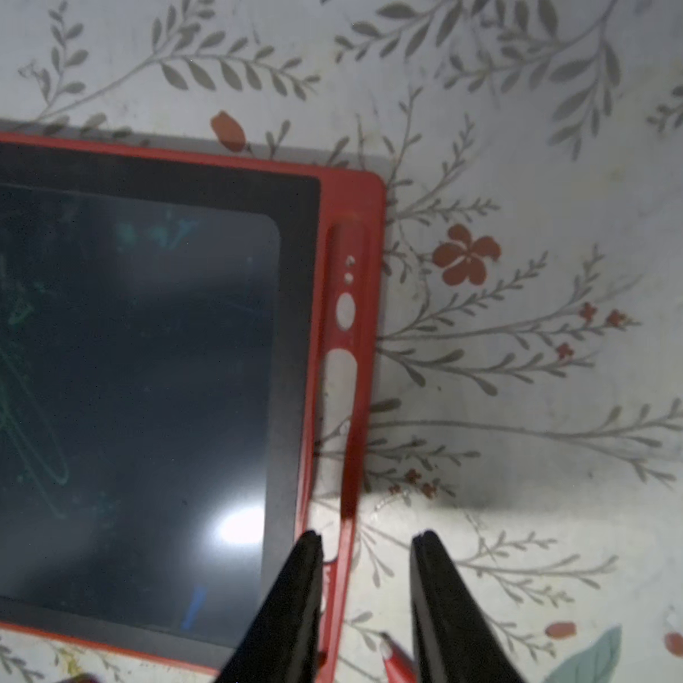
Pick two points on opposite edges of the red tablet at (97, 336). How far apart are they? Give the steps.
True size ~ 14.3 cm
Opposite edges: (66, 638), (117, 146)
Apparent size = sqrt((117 - 66)**2 + (638 - 146)**2) = 495 px
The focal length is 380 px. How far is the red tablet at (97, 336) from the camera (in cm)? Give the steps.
Distance = focal length * true size / apparent size = 380 * 14.3 / 495 = 11.0 cm
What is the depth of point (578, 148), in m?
0.085
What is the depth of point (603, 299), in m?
0.090
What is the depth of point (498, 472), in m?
0.101
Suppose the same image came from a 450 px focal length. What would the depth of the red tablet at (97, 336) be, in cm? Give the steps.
Distance = focal length * true size / apparent size = 450 * 14.3 / 495 = 13.0 cm
